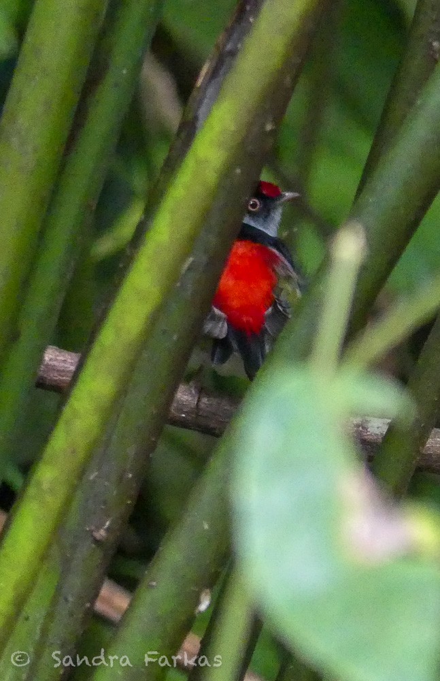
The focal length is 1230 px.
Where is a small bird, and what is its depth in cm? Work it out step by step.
Pixel: (254, 284)
Endpoints: (248, 377), (274, 185)
Size in the image = sqrt((274 - 248)^2 + (377 - 185)^2) = 194 px
True size ≈ 9.3 cm
Distance = focal length * true size / size in the image = 1230 * 9.3 / 194 = 59.0 cm
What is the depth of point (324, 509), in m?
0.257
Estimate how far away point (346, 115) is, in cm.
61.4
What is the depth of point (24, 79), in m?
0.385
